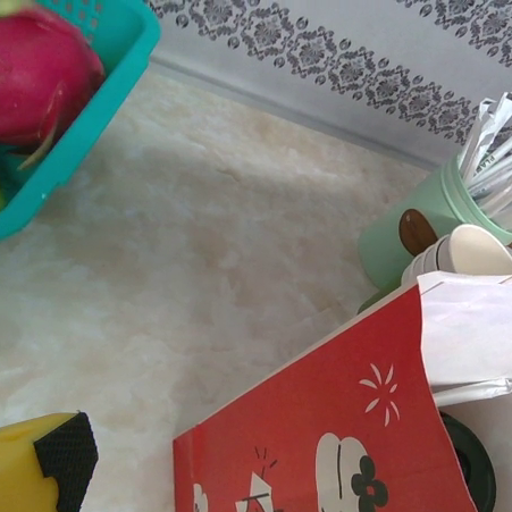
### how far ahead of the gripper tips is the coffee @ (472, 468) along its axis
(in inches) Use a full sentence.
Along where the gripper points, the separation between its tips and the coffee @ (472, 468) is 5.8 in.

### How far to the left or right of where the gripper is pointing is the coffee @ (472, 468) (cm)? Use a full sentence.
The sideways correction needed to align the end effector with the coffee @ (472, 468) is 11.1 cm to the right.

